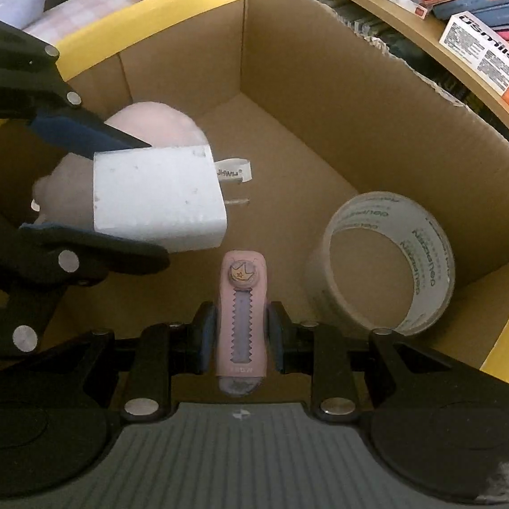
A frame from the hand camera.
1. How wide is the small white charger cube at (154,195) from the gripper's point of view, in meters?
0.048 meters
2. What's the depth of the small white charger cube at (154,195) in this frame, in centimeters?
12.0 centimeters
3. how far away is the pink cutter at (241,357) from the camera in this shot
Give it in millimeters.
120 millimeters
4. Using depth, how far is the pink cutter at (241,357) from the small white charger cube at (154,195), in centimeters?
6.8 centimeters
